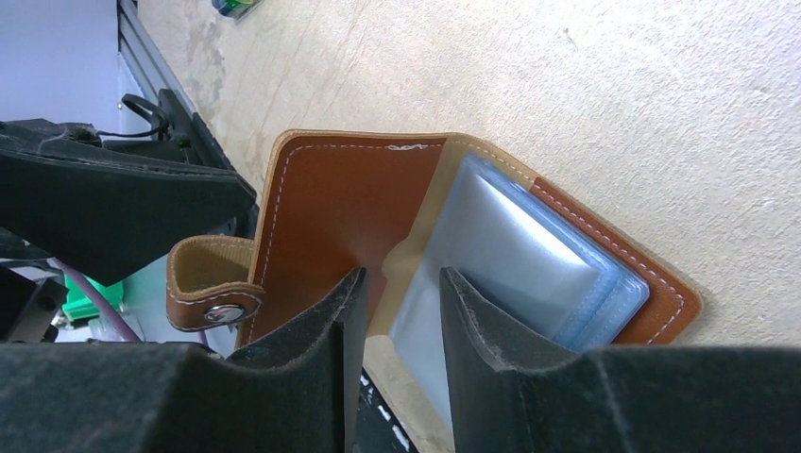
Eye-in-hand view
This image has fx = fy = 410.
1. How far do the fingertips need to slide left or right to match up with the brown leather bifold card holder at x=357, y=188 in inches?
0.5 in left
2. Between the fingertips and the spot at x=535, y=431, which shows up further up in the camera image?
the fingertips
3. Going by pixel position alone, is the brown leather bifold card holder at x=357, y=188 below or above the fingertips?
above
